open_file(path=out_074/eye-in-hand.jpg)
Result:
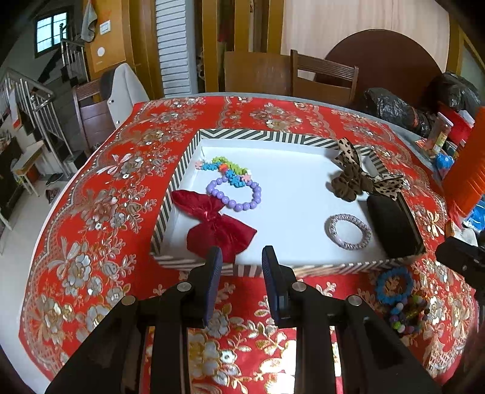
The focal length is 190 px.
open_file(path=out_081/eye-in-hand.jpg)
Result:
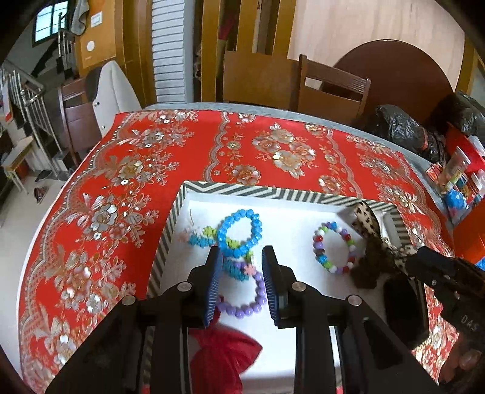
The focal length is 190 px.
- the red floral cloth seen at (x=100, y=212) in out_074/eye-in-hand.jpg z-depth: 22.2 centimetres
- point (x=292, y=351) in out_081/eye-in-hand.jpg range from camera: 13.8 centimetres
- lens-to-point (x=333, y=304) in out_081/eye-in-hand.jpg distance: 6.3 centimetres
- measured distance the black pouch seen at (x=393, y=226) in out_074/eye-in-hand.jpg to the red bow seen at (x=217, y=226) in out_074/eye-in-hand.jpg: 21.8 centimetres
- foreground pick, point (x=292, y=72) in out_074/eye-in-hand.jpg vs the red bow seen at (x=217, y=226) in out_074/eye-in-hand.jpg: the red bow seen at (x=217, y=226) in out_074/eye-in-hand.jpg
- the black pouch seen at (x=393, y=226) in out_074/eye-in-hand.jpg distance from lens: 18.1 centimetres
